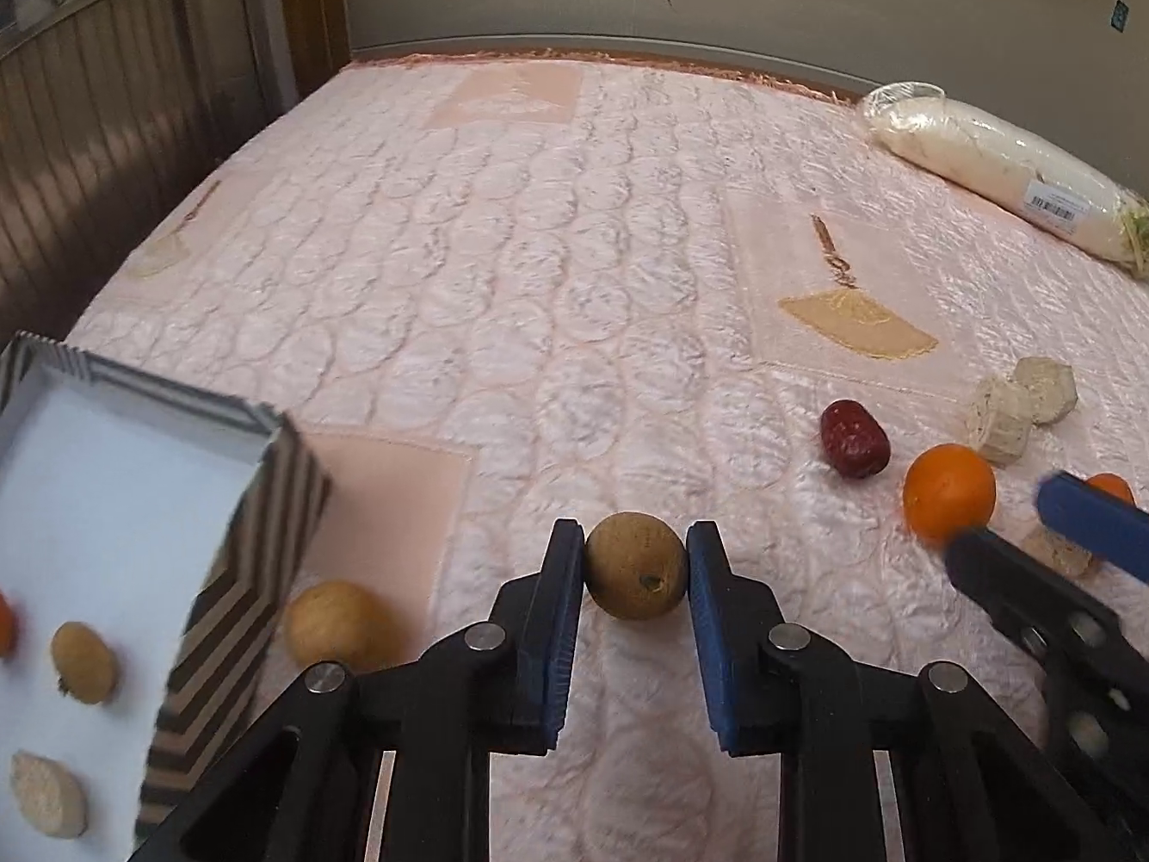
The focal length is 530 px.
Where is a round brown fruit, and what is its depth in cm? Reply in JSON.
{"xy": [636, 565], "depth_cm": 10.9}
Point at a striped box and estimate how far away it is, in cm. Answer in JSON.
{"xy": [235, 539], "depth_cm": 9.5}
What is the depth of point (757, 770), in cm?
10.7
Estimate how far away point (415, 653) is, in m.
0.118
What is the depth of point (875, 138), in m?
0.347
